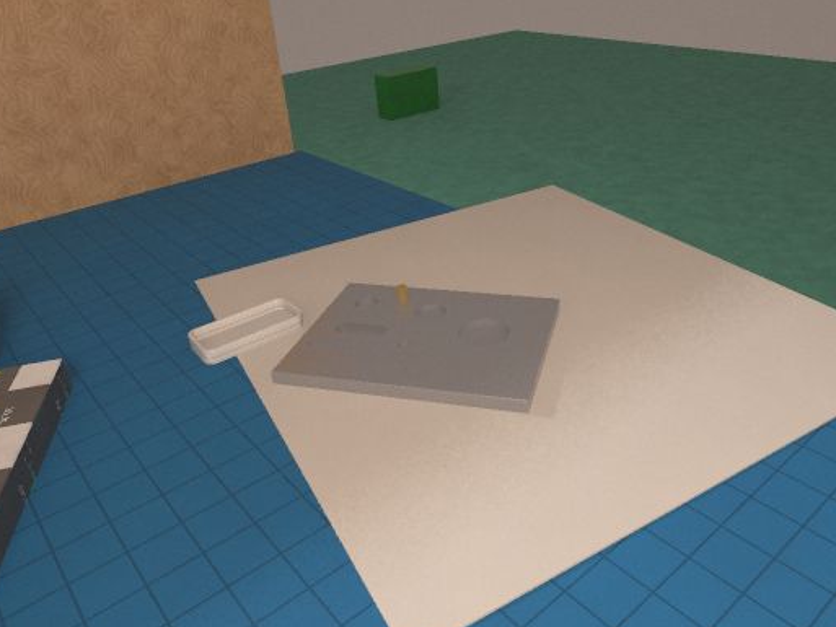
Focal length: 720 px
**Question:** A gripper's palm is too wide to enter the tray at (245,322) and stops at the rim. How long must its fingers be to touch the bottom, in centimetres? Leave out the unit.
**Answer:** 0.8

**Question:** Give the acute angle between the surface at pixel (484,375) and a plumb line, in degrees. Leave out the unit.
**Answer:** 90

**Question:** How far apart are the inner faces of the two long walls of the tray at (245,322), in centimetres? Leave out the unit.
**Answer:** 3.2

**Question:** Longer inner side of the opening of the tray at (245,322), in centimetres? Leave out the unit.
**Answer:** 6.6

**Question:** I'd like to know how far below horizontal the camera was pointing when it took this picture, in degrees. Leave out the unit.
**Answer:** 29

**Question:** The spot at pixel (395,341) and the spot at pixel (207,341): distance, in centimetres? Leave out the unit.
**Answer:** 13.0

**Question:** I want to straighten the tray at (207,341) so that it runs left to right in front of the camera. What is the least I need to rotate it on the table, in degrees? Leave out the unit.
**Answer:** 36

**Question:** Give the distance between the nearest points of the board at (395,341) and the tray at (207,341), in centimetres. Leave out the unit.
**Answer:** 1.3

